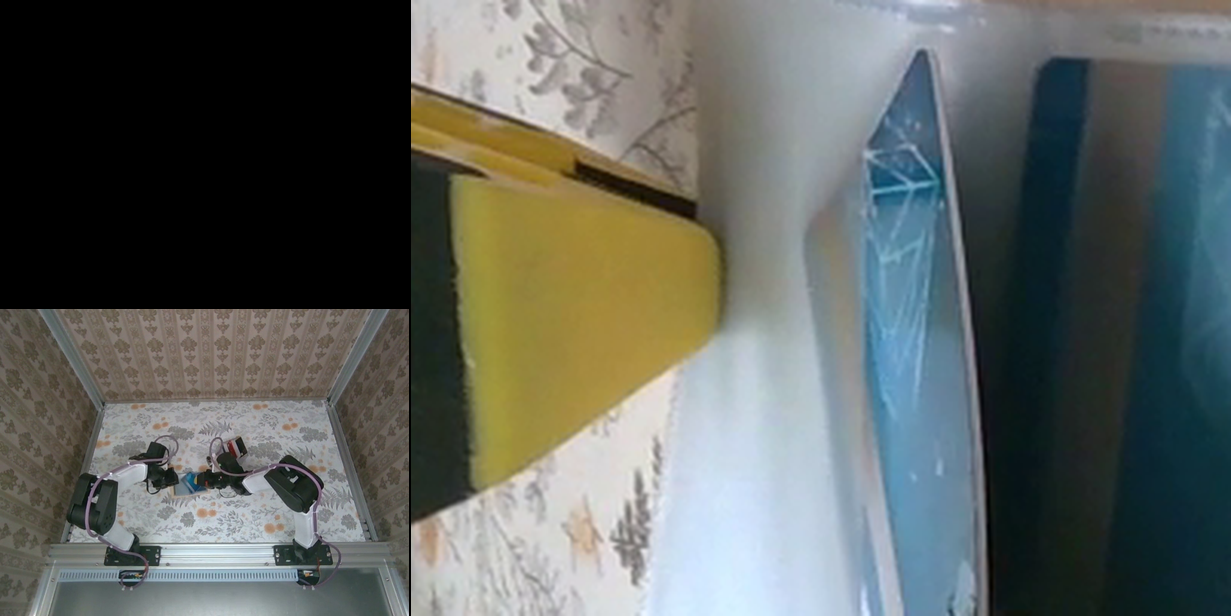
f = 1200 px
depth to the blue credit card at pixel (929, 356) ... 0.108 m
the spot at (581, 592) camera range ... 0.264 m
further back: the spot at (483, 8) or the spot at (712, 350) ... the spot at (483, 8)
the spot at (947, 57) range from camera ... 0.122 m
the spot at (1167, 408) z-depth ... 0.101 m
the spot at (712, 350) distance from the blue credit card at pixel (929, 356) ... 0.074 m
